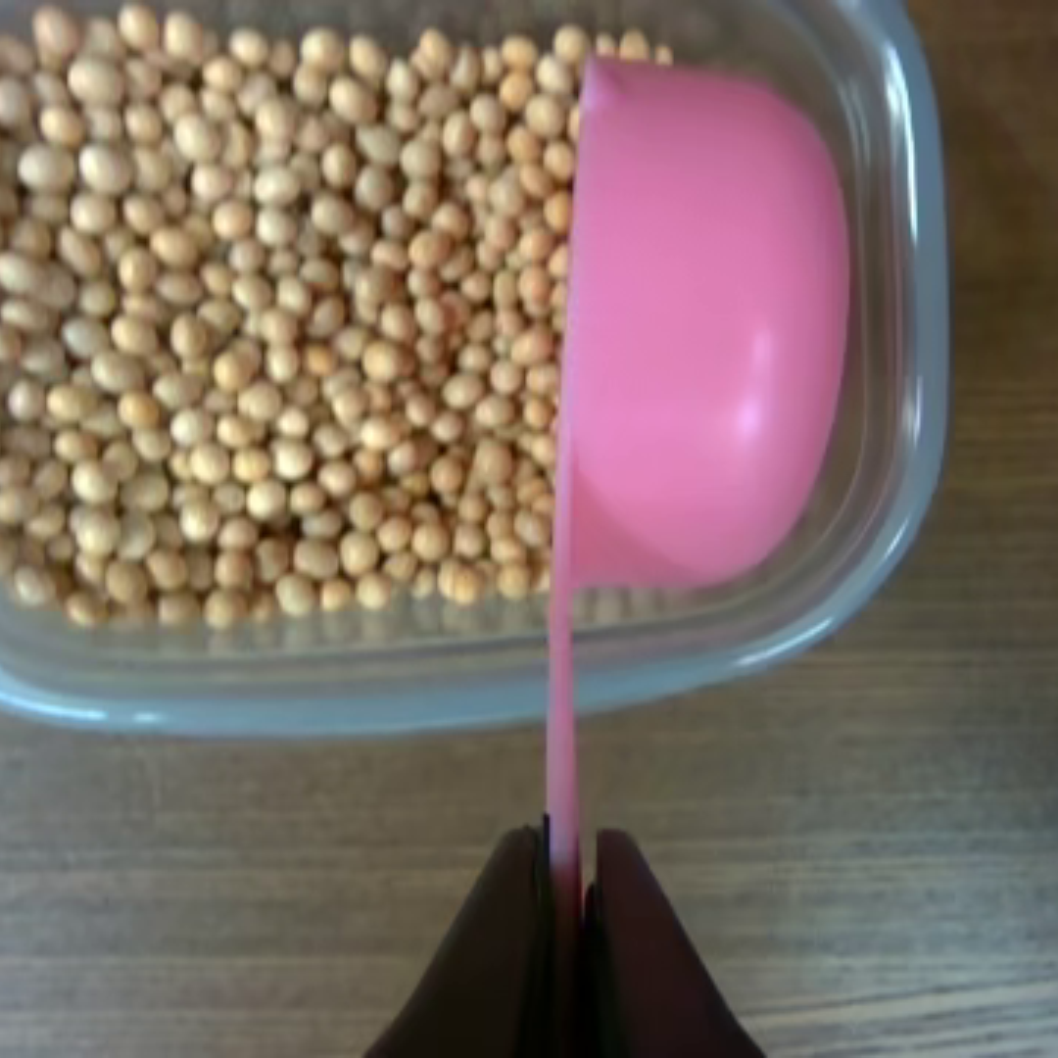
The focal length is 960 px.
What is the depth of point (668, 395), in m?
0.089
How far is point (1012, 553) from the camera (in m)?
0.220
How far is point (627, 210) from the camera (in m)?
0.088
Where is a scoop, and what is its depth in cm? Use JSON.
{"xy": [706, 289], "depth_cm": 8.7}
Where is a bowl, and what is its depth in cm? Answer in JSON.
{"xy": [424, 665], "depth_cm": 14.2}
